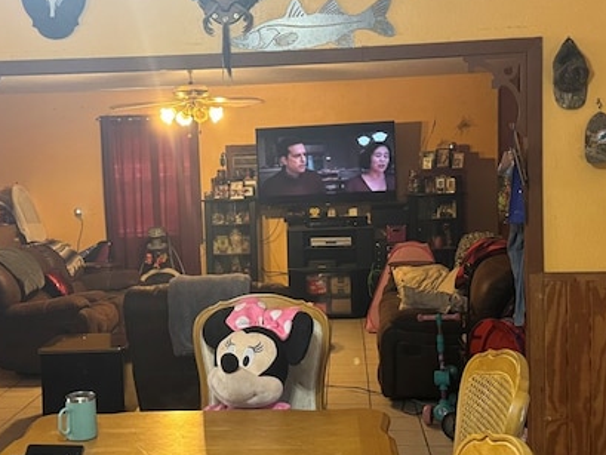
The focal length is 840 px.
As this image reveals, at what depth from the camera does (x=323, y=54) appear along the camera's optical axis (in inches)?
139

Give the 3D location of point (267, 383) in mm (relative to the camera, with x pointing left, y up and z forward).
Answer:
(116, -507, 2727)

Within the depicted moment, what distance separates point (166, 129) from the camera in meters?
8.24

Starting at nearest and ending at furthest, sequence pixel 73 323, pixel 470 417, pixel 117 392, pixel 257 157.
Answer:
pixel 470 417, pixel 117 392, pixel 73 323, pixel 257 157

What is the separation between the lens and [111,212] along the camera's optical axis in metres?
8.23

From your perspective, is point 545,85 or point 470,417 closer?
point 470,417

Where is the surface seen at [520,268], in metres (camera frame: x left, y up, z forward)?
(-0.96, -0.18, 3.73)

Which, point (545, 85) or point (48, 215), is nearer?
point (545, 85)

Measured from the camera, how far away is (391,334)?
15.9ft

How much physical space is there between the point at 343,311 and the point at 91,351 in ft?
13.1

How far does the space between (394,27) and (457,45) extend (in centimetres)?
27

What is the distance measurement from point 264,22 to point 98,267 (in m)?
4.77

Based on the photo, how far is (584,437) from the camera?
3.56m

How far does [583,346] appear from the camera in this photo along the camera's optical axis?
353 centimetres

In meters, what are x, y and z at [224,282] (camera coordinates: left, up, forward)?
(0.41, -0.28, 4.32)

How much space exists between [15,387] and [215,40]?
313 cm

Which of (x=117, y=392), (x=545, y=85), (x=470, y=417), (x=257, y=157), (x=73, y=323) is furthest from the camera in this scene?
(x=257, y=157)

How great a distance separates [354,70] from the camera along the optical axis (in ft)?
23.0

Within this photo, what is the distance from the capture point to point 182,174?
8.26 m

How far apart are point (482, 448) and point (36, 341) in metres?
4.56

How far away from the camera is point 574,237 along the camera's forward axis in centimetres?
353

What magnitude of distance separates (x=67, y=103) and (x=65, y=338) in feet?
13.1
